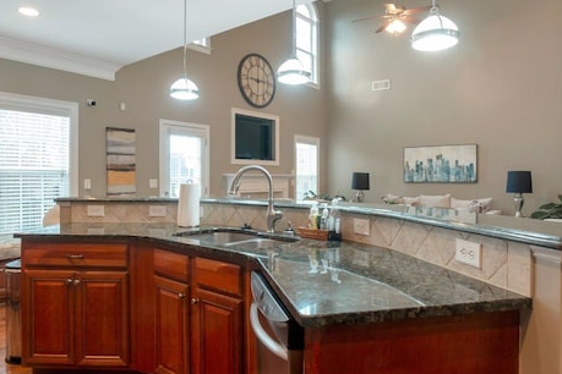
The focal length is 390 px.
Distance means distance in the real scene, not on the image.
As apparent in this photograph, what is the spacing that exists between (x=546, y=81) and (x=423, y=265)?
5.85 metres

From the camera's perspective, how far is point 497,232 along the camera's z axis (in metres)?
1.18

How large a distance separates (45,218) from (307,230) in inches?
124

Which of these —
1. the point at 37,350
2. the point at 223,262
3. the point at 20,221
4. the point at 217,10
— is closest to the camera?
the point at 223,262

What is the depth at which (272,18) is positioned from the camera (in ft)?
23.0

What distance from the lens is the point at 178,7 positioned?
3.35 m

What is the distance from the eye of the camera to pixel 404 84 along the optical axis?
23.7ft

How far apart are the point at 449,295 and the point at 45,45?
4685 millimetres

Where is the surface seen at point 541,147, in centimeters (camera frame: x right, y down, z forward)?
(393, -60, 587)

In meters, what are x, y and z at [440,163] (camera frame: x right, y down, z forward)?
(2.78, -0.42, 6.79)

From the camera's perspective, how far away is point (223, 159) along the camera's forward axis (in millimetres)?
6265

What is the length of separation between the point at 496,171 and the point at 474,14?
8.73 feet

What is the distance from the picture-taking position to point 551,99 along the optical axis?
5.79m

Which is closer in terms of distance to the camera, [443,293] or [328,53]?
[443,293]

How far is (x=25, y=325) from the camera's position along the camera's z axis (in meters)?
2.30

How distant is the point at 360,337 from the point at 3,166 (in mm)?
4502

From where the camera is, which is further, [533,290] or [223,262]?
[223,262]

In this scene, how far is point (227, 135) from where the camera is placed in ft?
20.7

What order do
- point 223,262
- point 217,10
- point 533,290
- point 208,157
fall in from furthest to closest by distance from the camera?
point 208,157
point 217,10
point 223,262
point 533,290

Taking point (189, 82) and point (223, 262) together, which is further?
point (189, 82)

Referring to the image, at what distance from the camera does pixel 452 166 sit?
6.65 m

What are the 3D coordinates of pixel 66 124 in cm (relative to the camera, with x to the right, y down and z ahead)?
(-254, -75, 457)

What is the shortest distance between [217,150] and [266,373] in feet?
16.5
